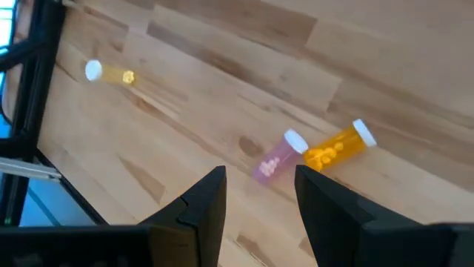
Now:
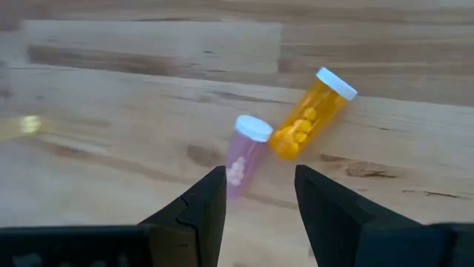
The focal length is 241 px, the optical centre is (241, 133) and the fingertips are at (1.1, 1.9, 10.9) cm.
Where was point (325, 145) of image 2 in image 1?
[341, 172]
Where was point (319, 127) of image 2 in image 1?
[341, 158]
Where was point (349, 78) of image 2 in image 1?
[375, 133]
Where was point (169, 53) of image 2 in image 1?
[254, 67]
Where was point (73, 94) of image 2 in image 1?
[169, 68]
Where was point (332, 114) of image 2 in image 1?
[353, 152]
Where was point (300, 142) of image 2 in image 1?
[324, 163]
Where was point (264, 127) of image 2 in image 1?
[303, 144]
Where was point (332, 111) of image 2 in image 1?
[354, 151]
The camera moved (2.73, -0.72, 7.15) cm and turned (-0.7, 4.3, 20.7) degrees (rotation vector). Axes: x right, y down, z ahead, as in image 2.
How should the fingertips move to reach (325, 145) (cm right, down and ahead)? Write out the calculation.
Match in image 1: (341, 172)
Lens distortion: small
Corrected for the turn = (341, 172) rotated by (0.7, -4.3, -20.7) degrees = (327, 134)
Disparity in y = 134 - 145 = -11 px
Pixels from centre = 134 - 133 = 1 px
Depth = (focal length × move down - pixels from centre × move ahead) / disparity = (241 × (-0.72) - 1 × 7.15) / (-11) = (-173.52 - 7.15) / (-11) = -180.67 / (-11) = 16.4 cm
Right of the camera = (x - centre x) × depth / focal length = (325 - 241) × 16.4 / 241 = 5.7 cm
Down from the camera = (y - centre y) × depth / focal length = (145 - 133) × 16.4 / 241 = 0.8 cm
From the fingertips = (right, down, depth) - fingertips = (5.7, 0.8, 16.4) - (1.1, 1.9, 10.9) = (4.6, -1.1, 5.5) cm
If I closed now, would that point be between the fingertips? no
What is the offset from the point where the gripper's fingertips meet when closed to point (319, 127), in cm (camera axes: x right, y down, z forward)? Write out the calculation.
Match in image 1: (341, 158)
Lens distortion: small
Corrected for the turn = (341, 158) rotated by (0.7, -4.3, -20.7) degrees = (322, 122)
Disparity in y = 122 - 127 = -5 px, too small to triangulate
Estimated depth ≈ 16.5 cm
Right of the camera = (x - centre x) × depth / focal length = (319 - 241) × 16.5 / 241 = 5.3 cm
Down from the camera = (y - centre y) × depth / focal length = (127 - 133) × 16.5 / 241 = -0.4 cm
From the fingertips = (right, down, depth) - fingertips = (5.3, -0.4, 16.5) - (1.1, 1.9, 10.9) = (4.2, -2.3, 5.6) cm
If I closed now, would that point be between the fingertips? no
